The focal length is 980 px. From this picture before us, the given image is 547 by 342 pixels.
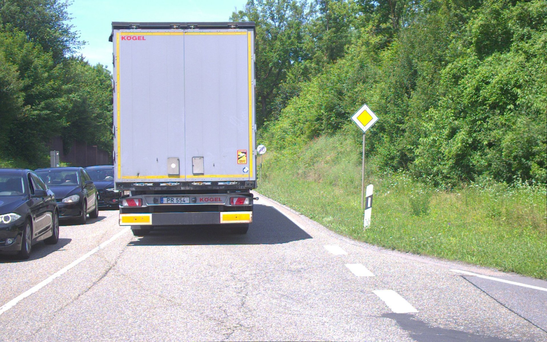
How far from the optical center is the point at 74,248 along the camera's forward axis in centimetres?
1758

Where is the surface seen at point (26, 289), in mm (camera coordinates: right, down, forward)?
(-3029, 1497, 12059)

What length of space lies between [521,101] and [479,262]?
46.8ft

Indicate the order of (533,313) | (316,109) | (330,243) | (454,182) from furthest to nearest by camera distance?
(316,109) → (454,182) → (330,243) → (533,313)

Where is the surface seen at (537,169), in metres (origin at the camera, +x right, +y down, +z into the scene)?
(6.89, 0.04, 25.33)

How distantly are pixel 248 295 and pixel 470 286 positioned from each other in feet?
9.68

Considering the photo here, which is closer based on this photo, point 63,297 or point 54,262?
point 63,297

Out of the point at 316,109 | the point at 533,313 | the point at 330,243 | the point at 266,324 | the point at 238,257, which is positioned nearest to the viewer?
the point at 266,324

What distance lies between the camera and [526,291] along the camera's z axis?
39.0 ft

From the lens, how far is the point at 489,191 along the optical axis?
26.9 m

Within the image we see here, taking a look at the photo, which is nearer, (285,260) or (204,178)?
(285,260)

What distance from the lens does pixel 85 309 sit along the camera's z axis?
409 inches

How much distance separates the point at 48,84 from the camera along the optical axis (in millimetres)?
74847

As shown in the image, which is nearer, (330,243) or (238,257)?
(238,257)

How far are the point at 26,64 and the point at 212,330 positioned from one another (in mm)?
68461

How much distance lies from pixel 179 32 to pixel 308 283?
20.4ft

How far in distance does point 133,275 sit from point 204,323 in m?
4.09

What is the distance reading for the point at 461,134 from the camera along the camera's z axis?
30190 millimetres

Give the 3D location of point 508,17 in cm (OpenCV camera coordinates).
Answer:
(696, -439, 2871)

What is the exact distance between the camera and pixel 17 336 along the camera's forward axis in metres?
8.70

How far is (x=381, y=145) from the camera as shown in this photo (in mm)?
40706

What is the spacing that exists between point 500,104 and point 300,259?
545 inches

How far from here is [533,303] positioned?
10838 millimetres
